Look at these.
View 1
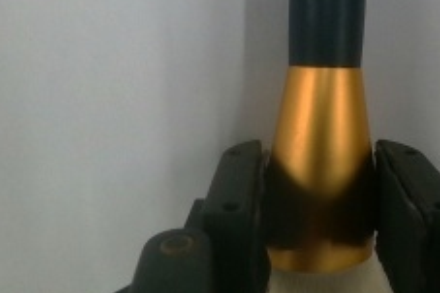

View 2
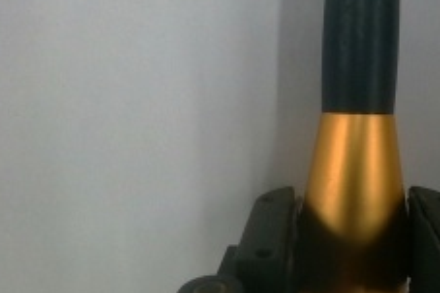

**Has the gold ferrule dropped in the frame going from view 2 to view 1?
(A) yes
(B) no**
B

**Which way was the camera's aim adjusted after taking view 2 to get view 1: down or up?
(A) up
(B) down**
B

